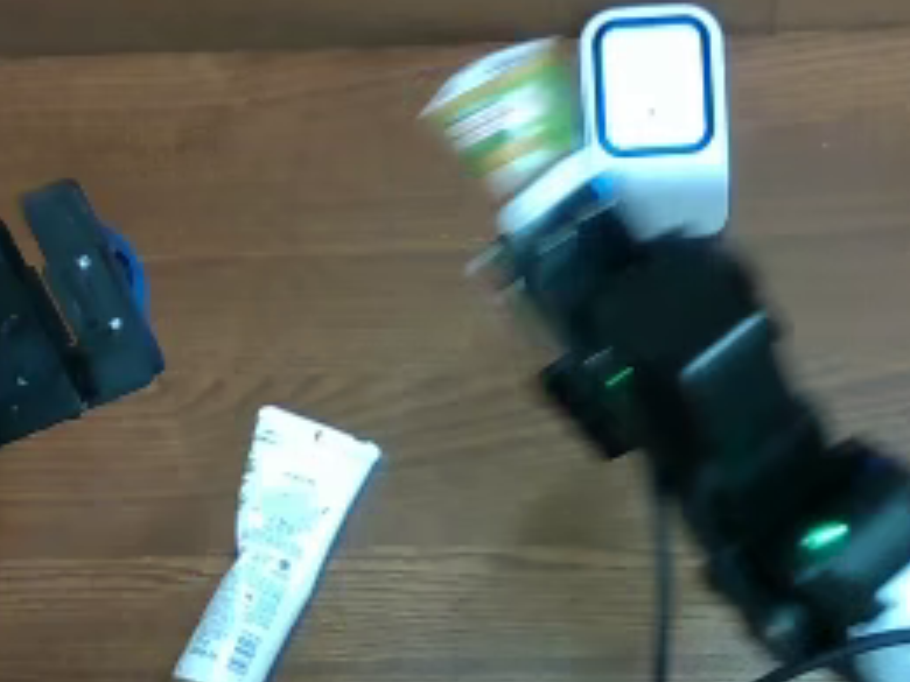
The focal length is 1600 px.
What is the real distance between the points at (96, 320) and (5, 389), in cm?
3.7
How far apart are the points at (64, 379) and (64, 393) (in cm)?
0.4
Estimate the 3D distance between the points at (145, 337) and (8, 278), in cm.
4.6
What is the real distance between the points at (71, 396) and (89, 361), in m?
0.02
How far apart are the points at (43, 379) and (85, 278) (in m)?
0.04
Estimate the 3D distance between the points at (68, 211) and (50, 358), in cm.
5.0
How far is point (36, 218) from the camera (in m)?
0.51
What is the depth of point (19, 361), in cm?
49.5
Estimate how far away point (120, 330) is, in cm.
51.2
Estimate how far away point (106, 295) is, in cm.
50.8
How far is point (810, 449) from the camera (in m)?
0.59
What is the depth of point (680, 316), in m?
0.56
